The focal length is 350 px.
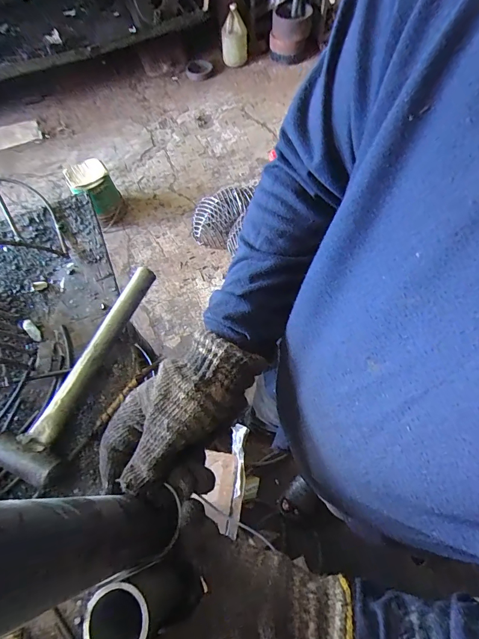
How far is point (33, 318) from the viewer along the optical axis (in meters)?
0.43

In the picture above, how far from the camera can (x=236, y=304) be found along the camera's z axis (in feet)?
1.01

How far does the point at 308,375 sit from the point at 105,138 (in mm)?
1976

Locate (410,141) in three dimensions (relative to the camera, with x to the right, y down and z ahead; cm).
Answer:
(8.6, -9.0, 17.9)

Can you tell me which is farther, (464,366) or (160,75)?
(160,75)

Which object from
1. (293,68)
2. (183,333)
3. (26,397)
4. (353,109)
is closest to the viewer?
(353,109)

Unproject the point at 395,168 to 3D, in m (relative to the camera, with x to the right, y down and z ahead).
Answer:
(0.083, -0.081, 0.189)

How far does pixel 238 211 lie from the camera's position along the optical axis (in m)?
1.55

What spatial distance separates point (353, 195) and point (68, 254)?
0.38m

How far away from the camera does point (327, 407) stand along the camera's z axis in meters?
0.26

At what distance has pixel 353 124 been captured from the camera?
0.24 meters

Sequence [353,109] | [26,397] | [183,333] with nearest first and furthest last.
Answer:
[353,109] → [26,397] → [183,333]

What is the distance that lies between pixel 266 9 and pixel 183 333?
217.2 cm

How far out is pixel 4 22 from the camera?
1631 mm

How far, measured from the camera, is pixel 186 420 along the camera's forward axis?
0.28 meters

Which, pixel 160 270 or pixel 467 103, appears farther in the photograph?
pixel 160 270

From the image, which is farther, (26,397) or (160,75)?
(160,75)

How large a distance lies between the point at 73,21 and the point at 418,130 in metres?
2.54

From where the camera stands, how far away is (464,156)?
15.7 cm

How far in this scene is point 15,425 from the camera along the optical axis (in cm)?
37.8

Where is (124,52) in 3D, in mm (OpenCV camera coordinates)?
(-555, -1295, 1715)

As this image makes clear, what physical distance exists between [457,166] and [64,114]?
222.1 cm

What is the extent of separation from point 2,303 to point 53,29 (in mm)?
2145
